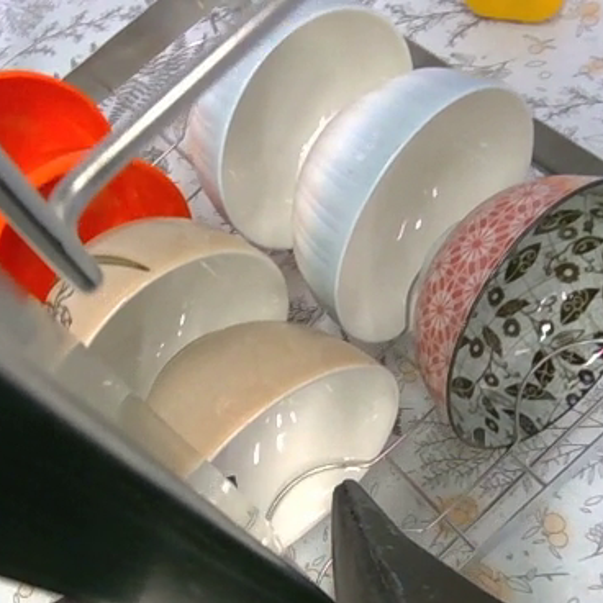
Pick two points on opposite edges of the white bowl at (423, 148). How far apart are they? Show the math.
True size ~ 10.1 cm
Edges: (315, 291), (484, 79)
Size in pixels = sqrt((484 - 315)**2 + (291 - 79)**2) = 271 px
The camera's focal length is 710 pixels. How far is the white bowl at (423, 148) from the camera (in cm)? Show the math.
Distance from the camera = focal length * true size / size in pixels = 710 * 10.1 / 271 = 26.5 cm
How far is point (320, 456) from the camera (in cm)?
25.7
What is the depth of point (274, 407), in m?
0.236
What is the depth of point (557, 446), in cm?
34.6
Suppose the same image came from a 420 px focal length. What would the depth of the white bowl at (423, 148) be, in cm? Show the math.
Distance from the camera = focal length * true size / size in pixels = 420 * 10.1 / 271 = 15.7 cm
